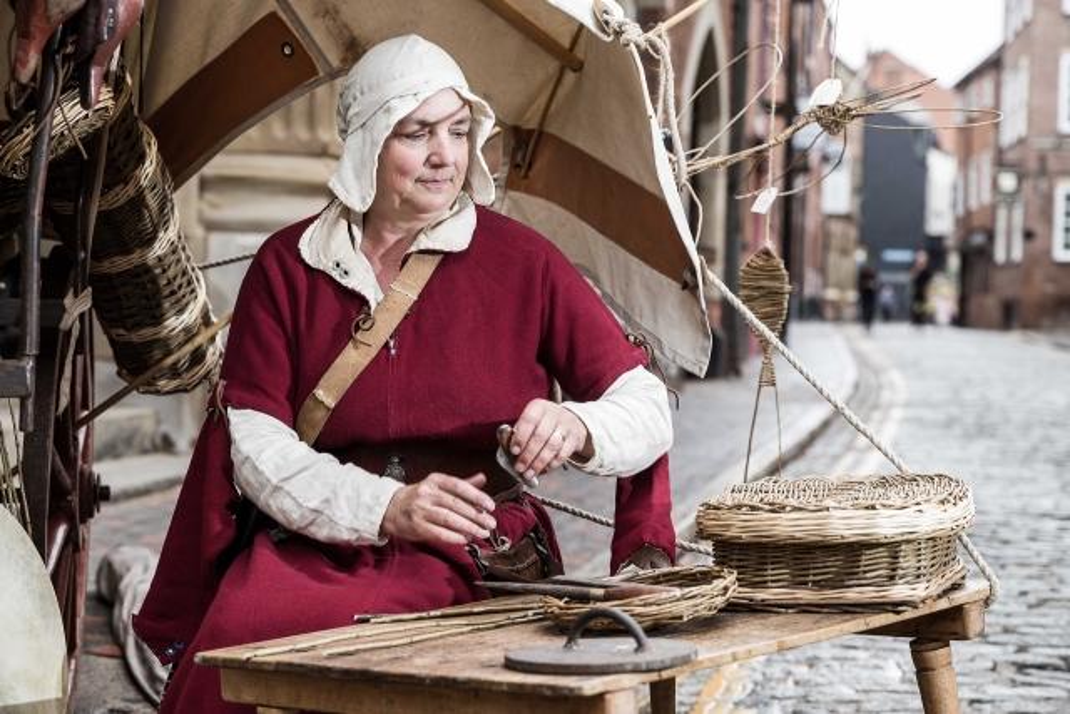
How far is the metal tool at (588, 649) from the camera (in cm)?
281.2
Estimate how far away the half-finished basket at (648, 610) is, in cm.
311.1
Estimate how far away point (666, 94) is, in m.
3.812
